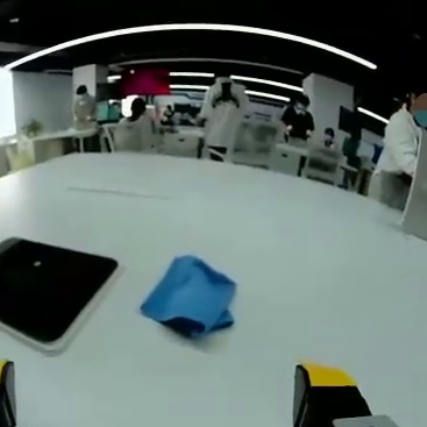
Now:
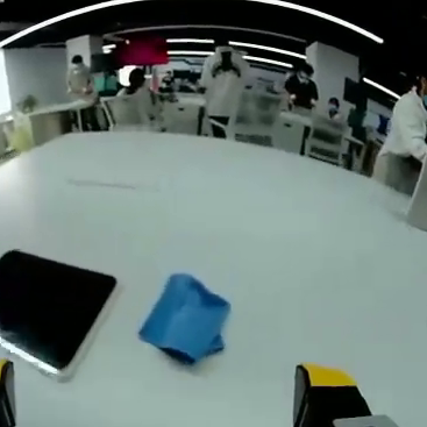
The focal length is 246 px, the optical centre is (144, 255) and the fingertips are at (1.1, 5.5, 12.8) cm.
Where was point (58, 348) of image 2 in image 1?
[52, 321]
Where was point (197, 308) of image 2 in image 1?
[202, 284]
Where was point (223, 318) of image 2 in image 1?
[231, 295]
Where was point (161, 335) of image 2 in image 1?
[164, 308]
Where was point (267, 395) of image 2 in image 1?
[273, 380]
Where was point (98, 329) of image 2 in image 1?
[97, 304]
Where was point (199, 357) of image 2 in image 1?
[206, 331]
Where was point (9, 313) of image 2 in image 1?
[4, 290]
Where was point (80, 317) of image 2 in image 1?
[78, 293]
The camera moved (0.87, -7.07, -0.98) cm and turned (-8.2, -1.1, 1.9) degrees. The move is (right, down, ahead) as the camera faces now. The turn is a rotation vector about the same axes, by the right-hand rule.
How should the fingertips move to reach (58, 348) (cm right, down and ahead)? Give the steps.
In image 1: (52, 321)
Lens distortion: too large to triangulate
Depth by eye ≈ 25.9 cm
Right of the camera ≈ -10.0 cm
Down from the camera ≈ 10.8 cm
Offset = (right, down, depth) - fingertips = (-10.0, 10.8, 25.9) - (1.1, 5.5, 12.8) = (-11.1, 5.3, 13.1) cm
Would closing now pinch that exact spot? no
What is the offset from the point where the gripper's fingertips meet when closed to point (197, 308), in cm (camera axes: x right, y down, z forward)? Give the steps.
In image 1: (202, 284)
Lens distortion: small
Without the rotation = (202, 284) rotated by (8.2, 1.1, -1.9) degrees = (207, 247)
Shift in y = 247 - 308 = -61 px
Pixels from centre = 247 - 255 = -8 px
Depth = (focal length * move down - pixels from centre * move ahead) / shift = (246 * (-7.07) - (-8) * (-0.98)) / (-61) = (-1739.22 - 7.84) / (-61) = -1747.06 / (-61) = 28.6 cm
Right of the camera ≈ 6.3 cm
Down from the camera ≈ 6.4 cm
Offset = (right, down, depth) - fingertips = (6.3, 6.4, 28.6) - (1.1, 5.5, 12.8) = (5.2, 0.9, 15.8) cm
Would closing now pinch that exact spot? no
